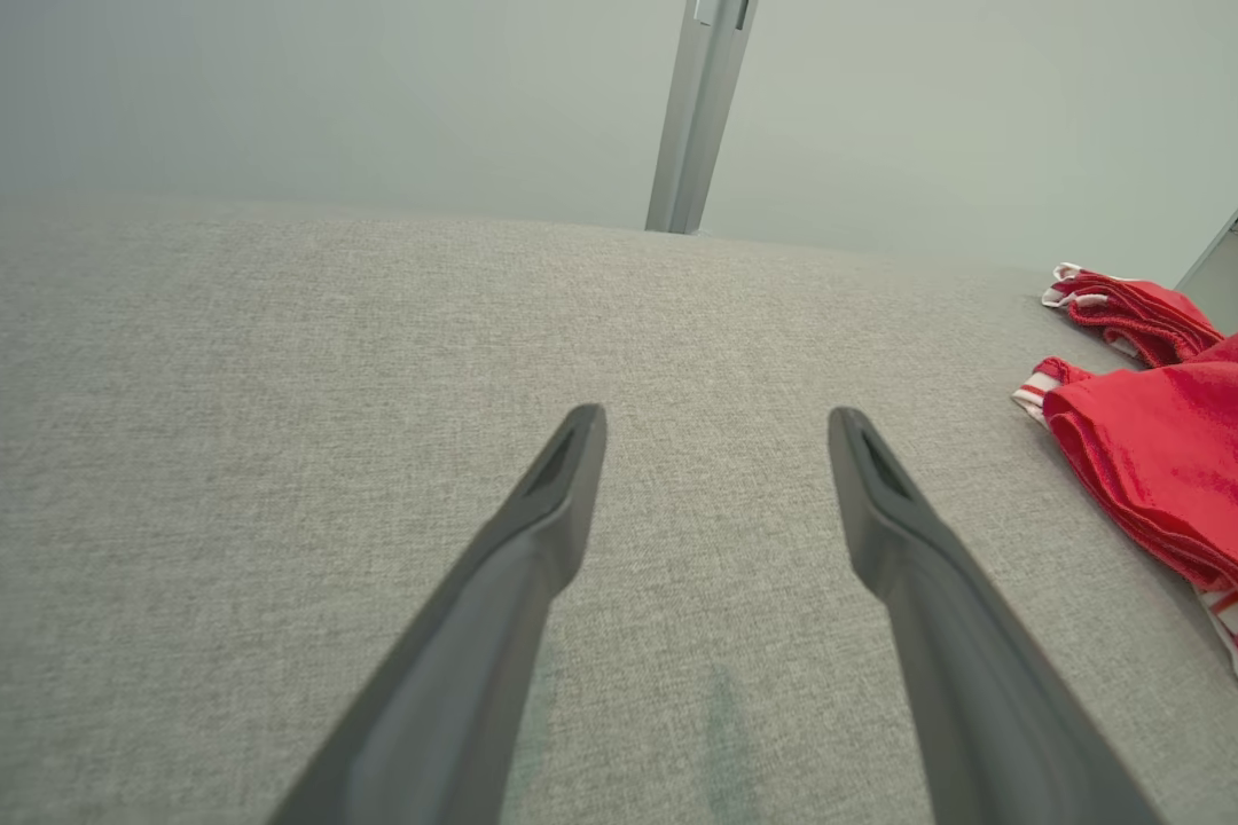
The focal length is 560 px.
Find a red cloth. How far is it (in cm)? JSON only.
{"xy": [1144, 316], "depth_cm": 37.6}
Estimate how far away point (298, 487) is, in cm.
15.9
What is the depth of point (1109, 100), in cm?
75.9
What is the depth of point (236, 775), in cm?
10.9
